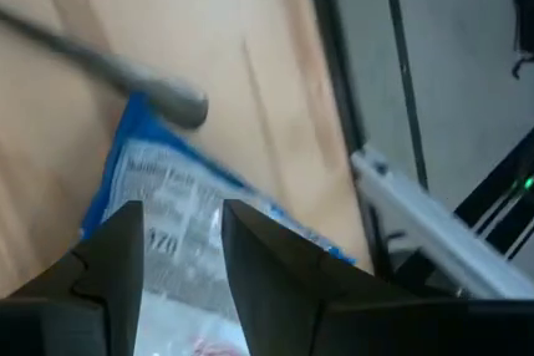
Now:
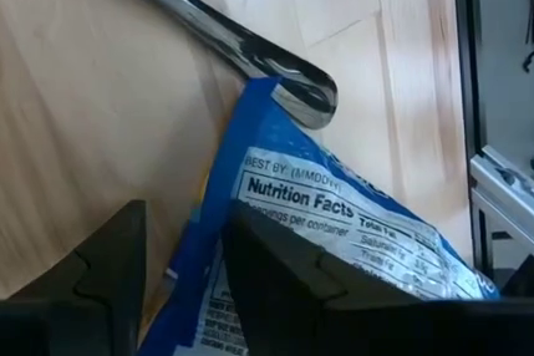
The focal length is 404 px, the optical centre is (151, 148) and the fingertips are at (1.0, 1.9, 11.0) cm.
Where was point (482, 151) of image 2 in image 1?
[364, 154]
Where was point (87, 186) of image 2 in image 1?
[12, 173]
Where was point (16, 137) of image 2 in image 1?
out of view
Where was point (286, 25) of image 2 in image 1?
[159, 49]
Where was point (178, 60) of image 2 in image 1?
[78, 90]
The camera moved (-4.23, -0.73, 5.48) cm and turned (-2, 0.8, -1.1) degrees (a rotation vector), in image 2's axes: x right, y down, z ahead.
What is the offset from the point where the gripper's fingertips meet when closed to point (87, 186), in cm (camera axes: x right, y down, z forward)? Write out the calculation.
Same point in image 1: (12, 173)
Lens distortion: small
Without the rotation = (12, 173) rotated by (2, -0.8, 1.1) degrees = (6, 156)
Disparity in x = 6 - 87 = -81 px
Pixels from centre = 6 - 151 = -145 px
Depth = (focal length · move right - pixels from centre · move ahead) / disparity = (404 · (-4.23) - (-145) · 5.48) / (-81) = (-1708.92 - (-794.6)) / (-81) = -914.32 / (-81) = 11.3 cm
Right of the camera = (x - centre x) · depth / focal length = (87 - 151) · 11.3 / 404 = -1.8 cm
Down from the camera = (y - centre y) · depth / focal length = (186 - 148) · 11.3 / 404 = 1.1 cm
Offset = (right, down, depth) - fingertips = (-1.8, 1.1, 11.3) - (1.0, 1.9, 11.0) = (-2.8, -0.8, 0.3) cm
Between the fingers? maybe
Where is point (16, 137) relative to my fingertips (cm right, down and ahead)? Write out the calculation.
Same point in image 1: out of view, so can't triangulate
Depth by eye ≈ 9.9 cm
Right of the camera = (x - centre x) · depth / focal length = (16 - 151) · 9.9 / 404 = -3.3 cm
Down from the camera = (y - centre y) · depth / focal length = (137 - 148) · 9.9 / 404 = -0.3 cm
Offset = (right, down, depth) - fingertips = (-3.3, -0.3, 9.9) - (1.0, 1.9, 11.0) = (-4.3, -2.2, -1.1) cm
Between the fingers? no
